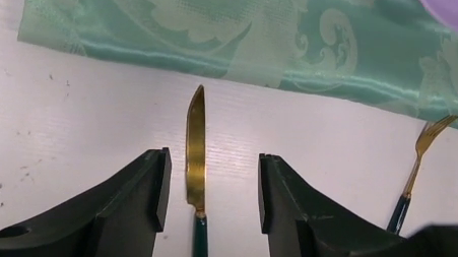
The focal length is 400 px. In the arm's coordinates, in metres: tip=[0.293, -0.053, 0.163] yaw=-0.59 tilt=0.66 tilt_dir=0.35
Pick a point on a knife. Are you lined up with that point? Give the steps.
Knife: pixel (197, 108)
Going straight down, the gripper lands at: (128, 68)
Gap right in the image ≈ 0.051 m
Gap up in the image ≈ -0.036 m
Image right, in the arm's axes = (cos(yaw), sin(yaw)) = (cos(-0.59), sin(-0.59)) = (0.831, -0.556)
Image up, in the arm's axes = (-sin(yaw), cos(yaw)) = (0.556, 0.831)
Move = gap right * image right + gap up * image up = 0.051 * (0.831, -0.556) + (-0.036) * (0.556, 0.831) = (0.022, -0.058) m
New position = tip + move = (0.293, -0.053) + (0.022, -0.058) = (0.315, -0.111) m
Length of the move = sqrt(0.022^2 + (-0.058)^2) = 0.062 m
Lined up (within 0.02 m)? 0.062 >= 0.02, so no
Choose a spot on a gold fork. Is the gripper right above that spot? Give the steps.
Gold fork: pixel (432, 130)
Going straight down, the gripper lands at: (128, 68)
Gap right in the image ≈ 0.321 m
Gap up in the image ≈ -0.099 m
Image right, in the arm's axes = (cos(yaw), sin(yaw)) = (cos(-0.59), sin(-0.59)) = (0.831, -0.556)
Image up, in the arm's axes = (-sin(yaw), cos(yaw)) = (0.556, 0.831)
Move = gap right * image right + gap up * image up = 0.321 * (0.831, -0.556) + (-0.099) * (0.556, 0.831) = (0.212, -0.261) m
New position = tip + move = (0.293, -0.053) + (0.212, -0.261) = (0.505, -0.314) m
Length of the move = sqrt(0.212^2 + (-0.261)^2) = 0.336 m
Lined up (within 0.02 m)? 0.336 >= 0.02, so no
